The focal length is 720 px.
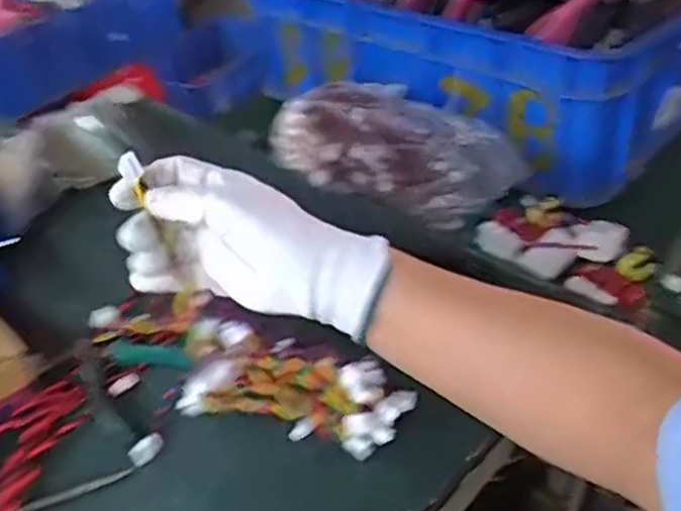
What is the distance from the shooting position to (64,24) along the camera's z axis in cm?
196.3

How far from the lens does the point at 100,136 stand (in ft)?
2.96

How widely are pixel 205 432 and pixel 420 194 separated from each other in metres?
0.36

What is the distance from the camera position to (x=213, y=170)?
449 millimetres

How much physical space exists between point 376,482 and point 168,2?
1.75 meters

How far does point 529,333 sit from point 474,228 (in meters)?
0.41

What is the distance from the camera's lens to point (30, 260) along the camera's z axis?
0.79 meters

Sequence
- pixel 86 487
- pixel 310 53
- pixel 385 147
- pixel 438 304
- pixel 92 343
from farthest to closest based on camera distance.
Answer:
pixel 310 53
pixel 385 147
pixel 92 343
pixel 86 487
pixel 438 304

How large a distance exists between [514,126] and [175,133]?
41.8cm

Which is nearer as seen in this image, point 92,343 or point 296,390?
point 296,390

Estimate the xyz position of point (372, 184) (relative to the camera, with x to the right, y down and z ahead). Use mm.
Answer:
(35, -79, 790)

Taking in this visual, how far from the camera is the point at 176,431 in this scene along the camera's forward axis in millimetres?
560

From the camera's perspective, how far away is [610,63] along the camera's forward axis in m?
0.71

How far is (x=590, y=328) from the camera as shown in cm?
38.3

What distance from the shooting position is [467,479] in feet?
1.67

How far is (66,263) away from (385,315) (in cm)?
48.4

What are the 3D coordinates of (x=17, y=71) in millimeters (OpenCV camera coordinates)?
(-885, -507, 1990)

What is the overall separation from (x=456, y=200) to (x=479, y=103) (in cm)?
18.8

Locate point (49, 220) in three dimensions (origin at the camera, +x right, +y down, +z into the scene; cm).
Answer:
(-33.1, -4.0, 83.1)

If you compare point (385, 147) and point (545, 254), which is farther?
point (385, 147)

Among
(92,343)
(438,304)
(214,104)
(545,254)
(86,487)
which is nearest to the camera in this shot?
(438,304)

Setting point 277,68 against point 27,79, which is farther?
point 27,79

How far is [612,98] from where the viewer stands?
2.433 feet
